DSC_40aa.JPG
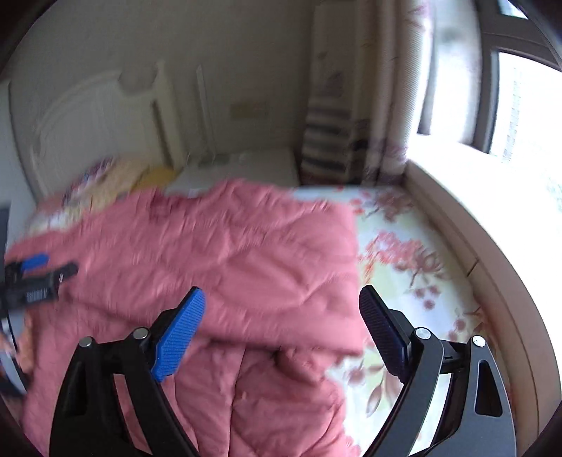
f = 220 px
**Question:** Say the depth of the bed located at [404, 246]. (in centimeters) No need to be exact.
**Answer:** 28

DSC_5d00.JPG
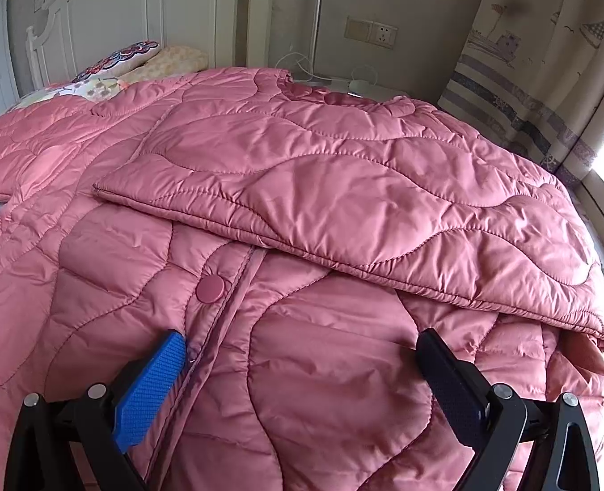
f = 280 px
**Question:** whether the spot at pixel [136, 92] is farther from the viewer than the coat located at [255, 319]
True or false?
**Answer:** True.

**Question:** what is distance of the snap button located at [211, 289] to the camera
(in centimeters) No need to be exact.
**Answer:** 11

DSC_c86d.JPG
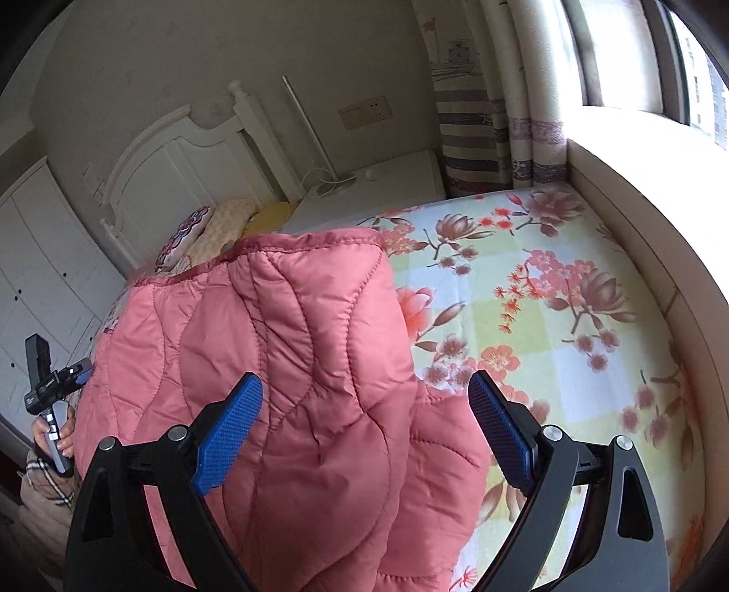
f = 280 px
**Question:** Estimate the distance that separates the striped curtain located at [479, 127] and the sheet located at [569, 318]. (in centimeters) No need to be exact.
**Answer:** 57

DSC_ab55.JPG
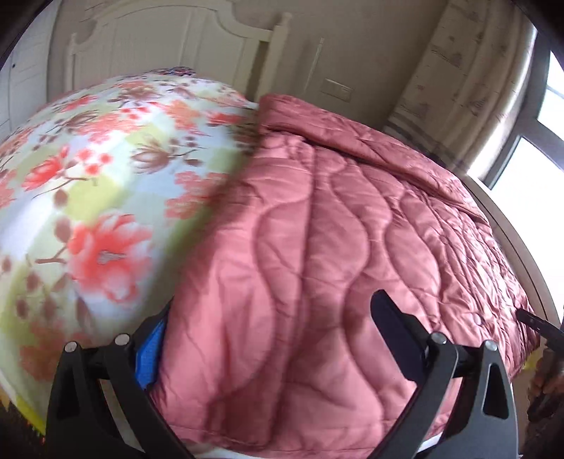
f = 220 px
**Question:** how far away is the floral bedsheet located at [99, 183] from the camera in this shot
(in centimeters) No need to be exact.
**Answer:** 14

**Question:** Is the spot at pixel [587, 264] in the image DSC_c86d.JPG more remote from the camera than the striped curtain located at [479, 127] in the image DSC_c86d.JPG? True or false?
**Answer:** False.

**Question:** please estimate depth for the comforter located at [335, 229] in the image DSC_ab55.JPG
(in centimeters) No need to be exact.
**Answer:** 16

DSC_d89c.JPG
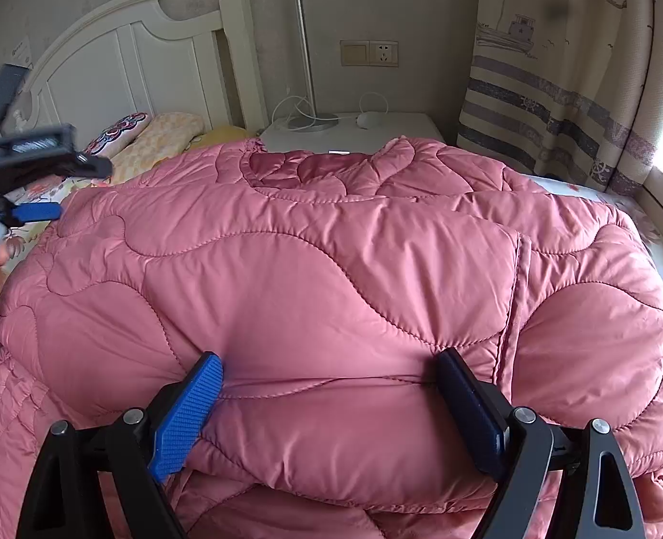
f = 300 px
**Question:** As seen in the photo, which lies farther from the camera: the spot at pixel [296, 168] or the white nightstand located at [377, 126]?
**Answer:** white nightstand located at [377, 126]

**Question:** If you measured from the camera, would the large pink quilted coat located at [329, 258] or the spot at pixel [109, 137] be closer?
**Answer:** large pink quilted coat located at [329, 258]

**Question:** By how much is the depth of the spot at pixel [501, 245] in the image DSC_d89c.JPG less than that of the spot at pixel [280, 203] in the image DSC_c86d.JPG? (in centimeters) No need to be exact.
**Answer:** 96

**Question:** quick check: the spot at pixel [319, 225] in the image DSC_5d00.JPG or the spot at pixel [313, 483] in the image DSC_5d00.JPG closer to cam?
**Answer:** spot at pixel [313, 483] in the image DSC_5d00.JPG

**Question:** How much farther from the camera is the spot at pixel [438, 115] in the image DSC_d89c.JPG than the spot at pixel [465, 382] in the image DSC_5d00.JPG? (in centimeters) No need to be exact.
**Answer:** 77

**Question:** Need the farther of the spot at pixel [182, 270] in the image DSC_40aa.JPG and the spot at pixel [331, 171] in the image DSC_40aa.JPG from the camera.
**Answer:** spot at pixel [331, 171] in the image DSC_40aa.JPG

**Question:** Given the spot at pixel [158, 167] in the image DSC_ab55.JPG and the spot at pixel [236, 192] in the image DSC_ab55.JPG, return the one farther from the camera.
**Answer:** spot at pixel [158, 167] in the image DSC_ab55.JPG

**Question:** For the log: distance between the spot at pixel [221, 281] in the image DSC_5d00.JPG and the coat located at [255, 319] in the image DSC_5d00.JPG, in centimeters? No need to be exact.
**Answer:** 2

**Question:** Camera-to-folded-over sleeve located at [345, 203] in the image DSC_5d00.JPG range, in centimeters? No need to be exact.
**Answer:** 13

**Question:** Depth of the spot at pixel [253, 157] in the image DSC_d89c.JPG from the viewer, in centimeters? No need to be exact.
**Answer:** 28

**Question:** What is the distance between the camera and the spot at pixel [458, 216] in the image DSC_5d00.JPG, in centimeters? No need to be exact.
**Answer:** 13

